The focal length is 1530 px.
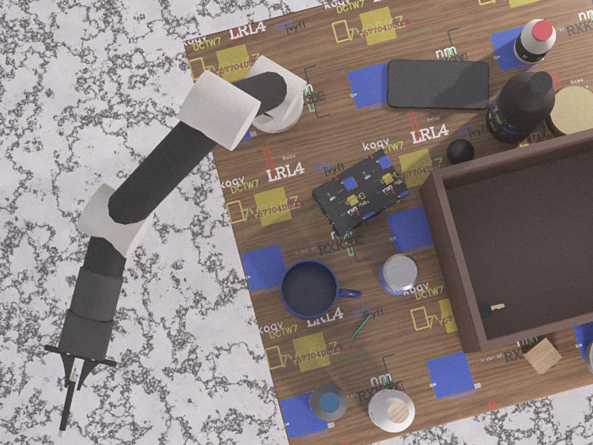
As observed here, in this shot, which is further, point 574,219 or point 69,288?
point 69,288

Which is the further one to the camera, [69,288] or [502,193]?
[69,288]

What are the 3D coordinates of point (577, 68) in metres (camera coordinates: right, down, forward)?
(0.437, -0.239, 2.374)

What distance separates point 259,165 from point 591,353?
0.577 meters

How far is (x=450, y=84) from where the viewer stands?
7.753 ft

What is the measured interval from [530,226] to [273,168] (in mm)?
405

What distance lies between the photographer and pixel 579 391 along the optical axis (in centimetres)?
296.6

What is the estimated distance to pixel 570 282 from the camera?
7.669 feet

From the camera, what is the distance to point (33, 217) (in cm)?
299.9

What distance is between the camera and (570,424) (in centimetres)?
295.9

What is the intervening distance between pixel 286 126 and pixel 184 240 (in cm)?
71.6

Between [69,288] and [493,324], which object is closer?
[493,324]

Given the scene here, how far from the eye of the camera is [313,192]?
2.290 meters

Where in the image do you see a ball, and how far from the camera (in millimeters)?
(459, 151), 2317 millimeters

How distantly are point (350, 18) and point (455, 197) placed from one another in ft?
1.063

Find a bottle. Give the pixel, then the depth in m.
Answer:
[328,402], 2.207 m

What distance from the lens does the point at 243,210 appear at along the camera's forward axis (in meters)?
2.351

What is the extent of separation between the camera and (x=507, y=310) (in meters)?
2.333

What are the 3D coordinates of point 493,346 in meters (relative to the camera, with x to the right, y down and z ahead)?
(0.272, 0.172, 2.111)
